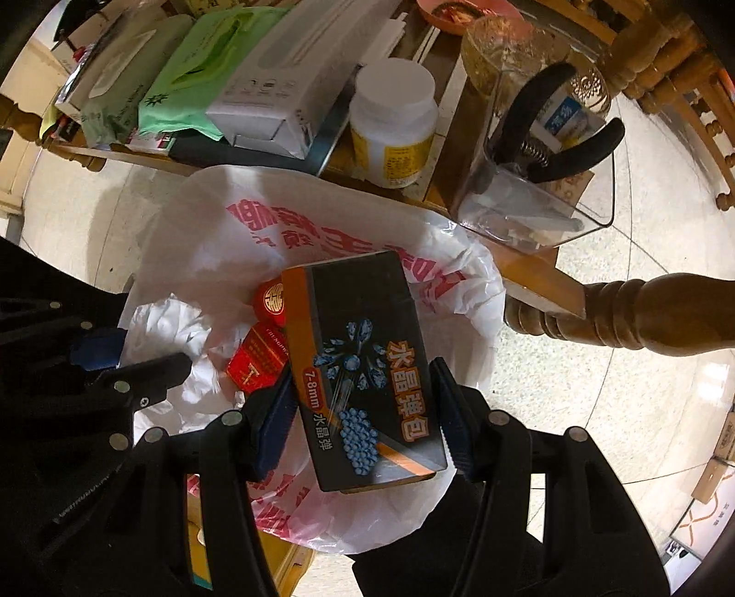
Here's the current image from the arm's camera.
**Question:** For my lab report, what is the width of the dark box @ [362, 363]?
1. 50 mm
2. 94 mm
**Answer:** 1

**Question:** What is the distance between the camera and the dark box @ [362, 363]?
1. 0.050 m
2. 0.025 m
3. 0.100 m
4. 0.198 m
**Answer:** 3

